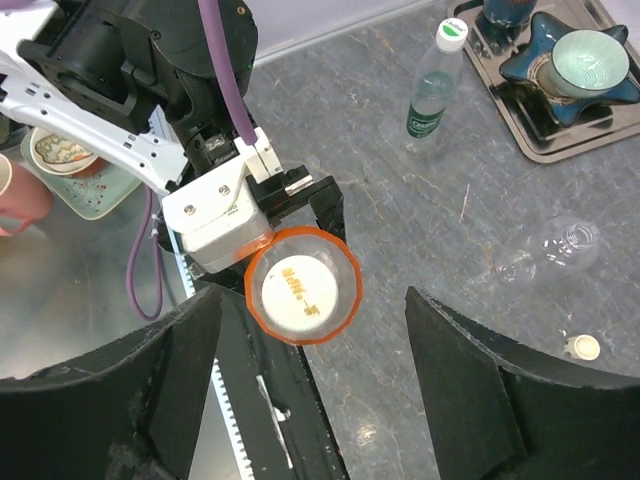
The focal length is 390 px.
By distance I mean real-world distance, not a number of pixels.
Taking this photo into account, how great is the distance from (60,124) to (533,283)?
64.1cm

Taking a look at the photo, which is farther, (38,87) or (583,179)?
(583,179)

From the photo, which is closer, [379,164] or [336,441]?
[336,441]

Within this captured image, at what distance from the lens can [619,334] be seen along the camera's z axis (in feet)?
1.777

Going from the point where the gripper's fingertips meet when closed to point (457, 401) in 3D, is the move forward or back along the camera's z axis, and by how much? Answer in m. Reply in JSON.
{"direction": "back", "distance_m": 0.053}

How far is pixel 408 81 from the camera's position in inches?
26.59

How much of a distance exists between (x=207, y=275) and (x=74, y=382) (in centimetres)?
18.9

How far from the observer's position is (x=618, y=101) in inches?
23.89

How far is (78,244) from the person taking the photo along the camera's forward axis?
24.44 inches

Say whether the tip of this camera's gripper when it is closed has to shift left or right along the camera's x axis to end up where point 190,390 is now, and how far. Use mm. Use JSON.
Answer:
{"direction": "left", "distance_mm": 35}

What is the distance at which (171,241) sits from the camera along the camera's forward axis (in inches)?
24.23

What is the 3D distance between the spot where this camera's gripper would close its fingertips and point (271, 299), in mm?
16

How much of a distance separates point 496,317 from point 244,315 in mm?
364

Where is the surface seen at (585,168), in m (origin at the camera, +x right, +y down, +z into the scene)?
(0.423, -0.115, 0.613)

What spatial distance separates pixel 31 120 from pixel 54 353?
1.133 ft

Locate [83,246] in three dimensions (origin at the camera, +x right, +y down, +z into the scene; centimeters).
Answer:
(-37.5, 0.9, 62.0)

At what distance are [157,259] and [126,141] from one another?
0.707ft

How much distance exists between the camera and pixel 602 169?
24.05 inches

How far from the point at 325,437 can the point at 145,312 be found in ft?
1.050

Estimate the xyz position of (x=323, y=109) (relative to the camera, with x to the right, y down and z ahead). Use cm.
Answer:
(0.9, -22.5, 66.9)

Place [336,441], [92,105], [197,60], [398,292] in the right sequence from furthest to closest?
[398,292], [336,441], [92,105], [197,60]

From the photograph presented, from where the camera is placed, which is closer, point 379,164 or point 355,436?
point 355,436

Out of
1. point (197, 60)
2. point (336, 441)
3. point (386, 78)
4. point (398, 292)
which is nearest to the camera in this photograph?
point (197, 60)

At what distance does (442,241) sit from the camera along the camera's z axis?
1.943 feet

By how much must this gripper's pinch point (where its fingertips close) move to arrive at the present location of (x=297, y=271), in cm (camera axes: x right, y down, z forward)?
(-0.6, -0.9, 0.2)

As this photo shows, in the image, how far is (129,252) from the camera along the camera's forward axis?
0.612 meters

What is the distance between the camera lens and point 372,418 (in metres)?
0.530
